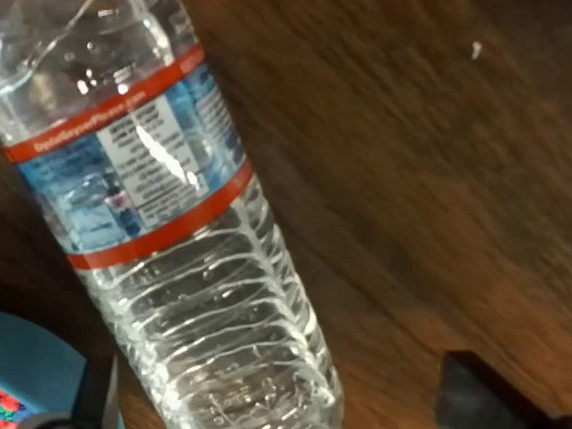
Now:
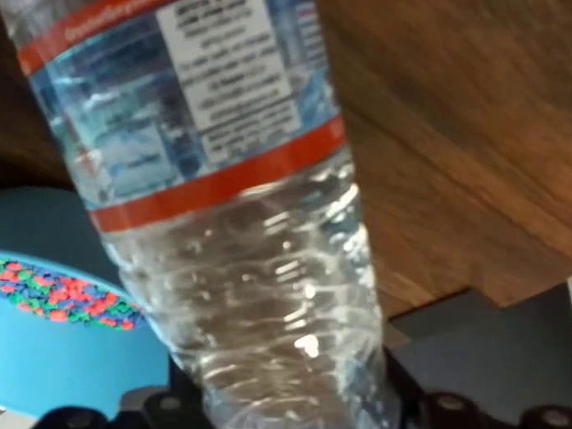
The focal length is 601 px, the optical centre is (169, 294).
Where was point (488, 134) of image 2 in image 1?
[452, 290]
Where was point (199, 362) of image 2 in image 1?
moved
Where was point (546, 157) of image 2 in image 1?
[513, 322]
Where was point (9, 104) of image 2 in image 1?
out of view
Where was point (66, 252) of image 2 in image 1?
out of view
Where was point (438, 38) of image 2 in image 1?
[396, 183]
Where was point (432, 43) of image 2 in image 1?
[390, 187]
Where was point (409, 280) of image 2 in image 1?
out of view
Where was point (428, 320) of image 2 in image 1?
out of view
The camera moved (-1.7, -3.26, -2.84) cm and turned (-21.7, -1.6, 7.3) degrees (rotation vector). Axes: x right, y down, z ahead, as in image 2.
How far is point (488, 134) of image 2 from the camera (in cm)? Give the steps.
In image 1: (452, 290)
Lens distortion: small
Without the rotation = (452, 290) rotated by (21.7, 1.6, -7.3) degrees = (482, 6)
Parallax in y = 6 - 134 = -128 px
Pixels from centre = 6 - 294 = -288 px
Depth = (focal length × move down - pixels from centre × move ahead) / parallax = (601 × (-3.26) - (-288) × (-2.84)) / (-128) = (-1959.26 - 817.92) / (-128) = -2777.18 / (-128) = 21.7 cm
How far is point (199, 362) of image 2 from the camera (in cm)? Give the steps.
In image 1: it moved, so can't triangulate
Depth by eye ≈ 13.1 cm
